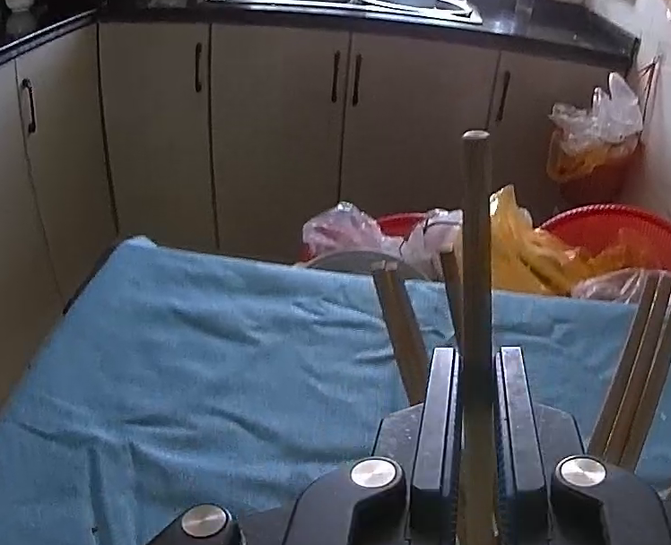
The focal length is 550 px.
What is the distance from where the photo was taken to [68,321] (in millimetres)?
433

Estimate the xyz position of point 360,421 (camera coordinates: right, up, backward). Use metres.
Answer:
(0.014, -0.103, -0.375)

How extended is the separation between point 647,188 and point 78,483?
116.8 cm

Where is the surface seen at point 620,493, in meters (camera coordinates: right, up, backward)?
(0.039, -0.034, -0.069)

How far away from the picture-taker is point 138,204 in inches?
64.60

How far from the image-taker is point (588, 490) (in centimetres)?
7.1

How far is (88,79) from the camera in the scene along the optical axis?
53.44 inches

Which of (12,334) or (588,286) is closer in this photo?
(588,286)

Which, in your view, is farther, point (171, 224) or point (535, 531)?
point (171, 224)

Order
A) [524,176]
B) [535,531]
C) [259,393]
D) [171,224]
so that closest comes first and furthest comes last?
[535,531]
[259,393]
[524,176]
[171,224]

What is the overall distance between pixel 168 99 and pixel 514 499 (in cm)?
151.6

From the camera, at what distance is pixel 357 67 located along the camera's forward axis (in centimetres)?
129.4

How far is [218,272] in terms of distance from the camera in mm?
502

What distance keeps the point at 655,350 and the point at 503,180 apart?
1.30 m

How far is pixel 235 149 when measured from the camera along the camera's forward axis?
1.48m

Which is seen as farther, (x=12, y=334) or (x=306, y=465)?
(x=12, y=334)

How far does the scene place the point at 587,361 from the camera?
42.3 cm

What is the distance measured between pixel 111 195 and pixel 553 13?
4.952 feet

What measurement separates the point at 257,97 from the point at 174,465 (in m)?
1.19

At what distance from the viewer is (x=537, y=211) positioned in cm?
143.3

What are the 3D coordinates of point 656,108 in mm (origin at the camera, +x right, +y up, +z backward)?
(686, 356, -1013)

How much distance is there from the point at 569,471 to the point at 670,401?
391mm

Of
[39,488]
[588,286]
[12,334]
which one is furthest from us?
[12,334]
